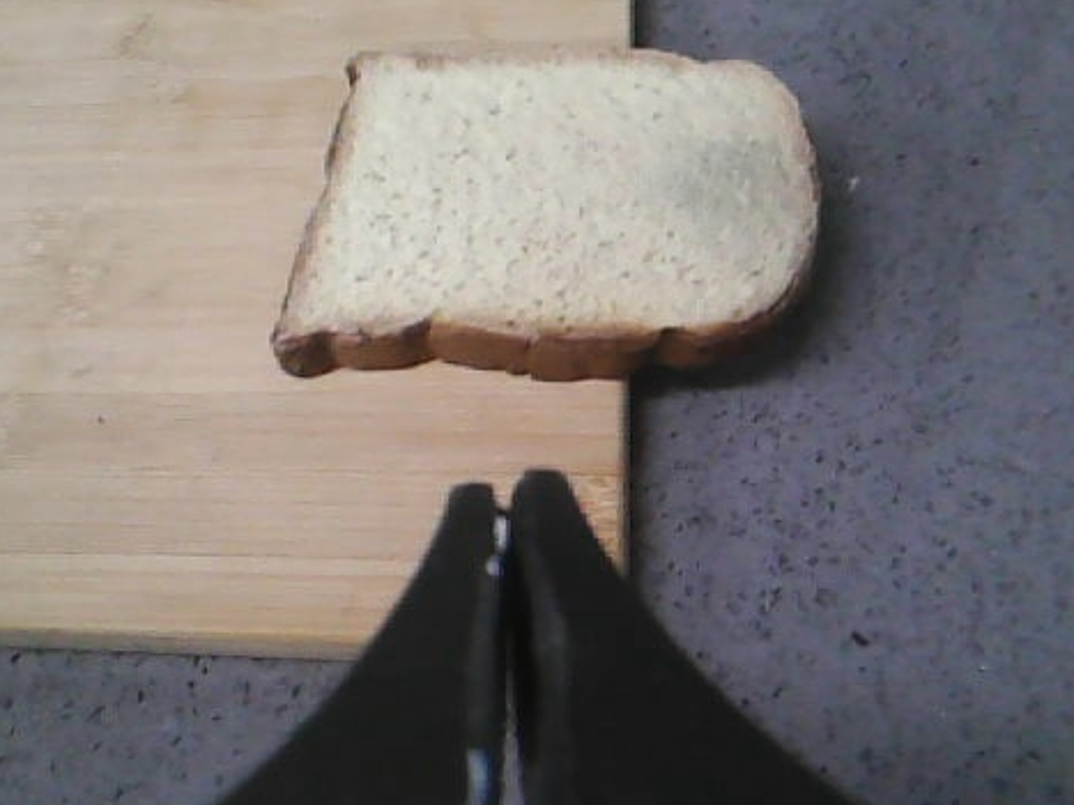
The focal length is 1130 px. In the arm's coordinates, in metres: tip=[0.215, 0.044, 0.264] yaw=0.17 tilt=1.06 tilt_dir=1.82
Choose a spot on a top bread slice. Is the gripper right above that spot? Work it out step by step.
Top bread slice: at (555, 212)
Going straight down, the gripper lands: below the picture
Gap right in the picture ≈ -0.006 m
Gap up in the picture ≈ 0.153 m
Picture right, in the arm's axes = (cos(yaw), sin(yaw)) = (cos(0.17), sin(0.17)) = (0.986, 0.169)
Picture up, in the arm's axes = (-sin(yaw), cos(yaw)) = (-0.169, 0.986)
Move = gap right * picture right + gap up * picture up = -0.006 * (0.986, 0.169) + 0.153 * (-0.169, 0.986) = (-0.032, 0.150) m
Target = tip + move = (0.215, 0.044) + (-0.032, 0.150) = (0.183, 0.194) m
Distance to move = sqrt((-0.032)^2 + 0.150^2) = 0.153 m
Lined up (within 0.02 m)? 0.153 >= 0.02, so no
